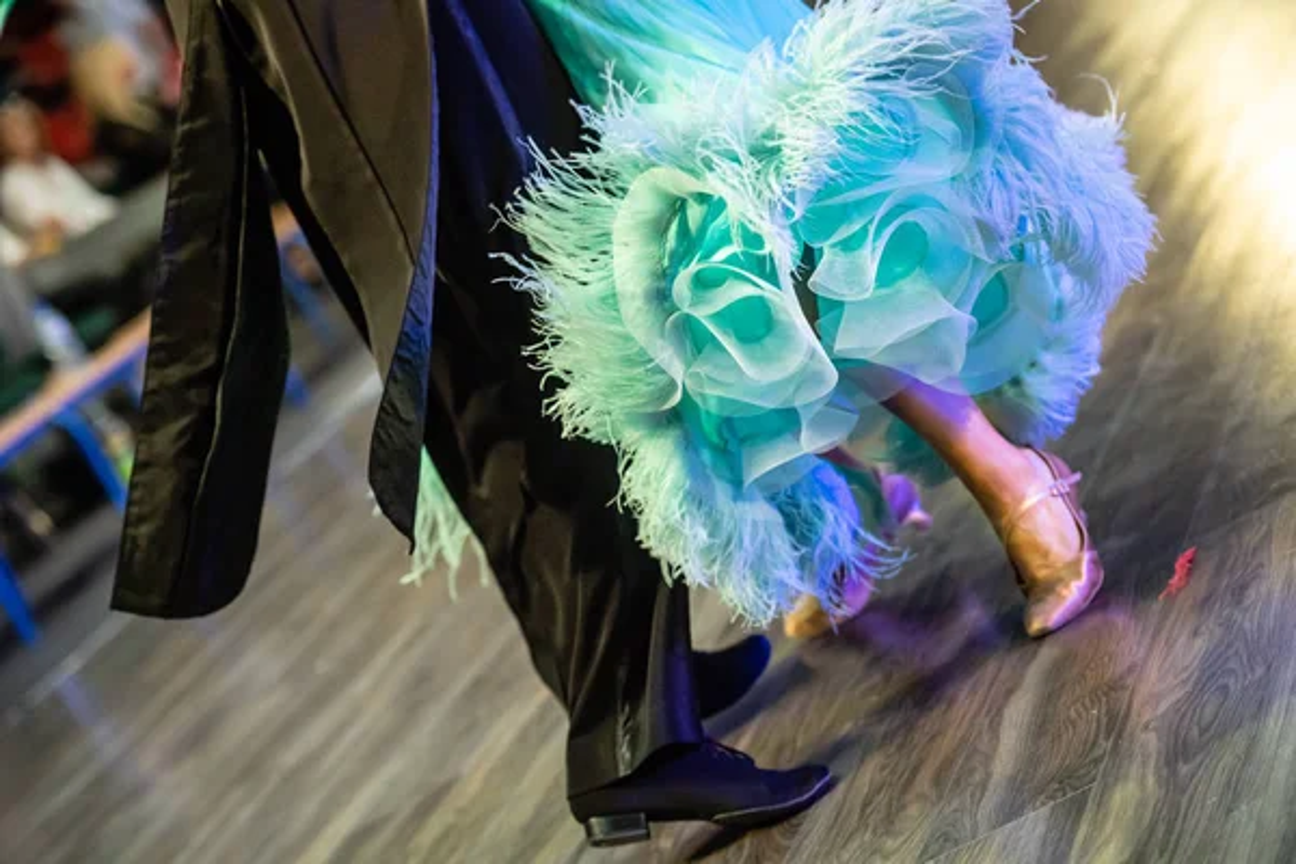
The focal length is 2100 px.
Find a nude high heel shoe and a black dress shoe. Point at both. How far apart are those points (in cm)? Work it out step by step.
Nude high heel shoe: at (1063, 577), depth: about 220.1 cm
Black dress shoe: at (696, 793), depth: about 216.4 cm
Difference across the image: about 44.5 cm
Depth difference = 220.1 - 216.4 = 3.7 cm
Total distance = sqrt(difference across the image^2 + depth difference^2) = sqrt(44.5^2 + 3.7^2) = 44.7 cm
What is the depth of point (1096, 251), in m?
2.16
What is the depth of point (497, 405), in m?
2.24
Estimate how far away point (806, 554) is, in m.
2.24
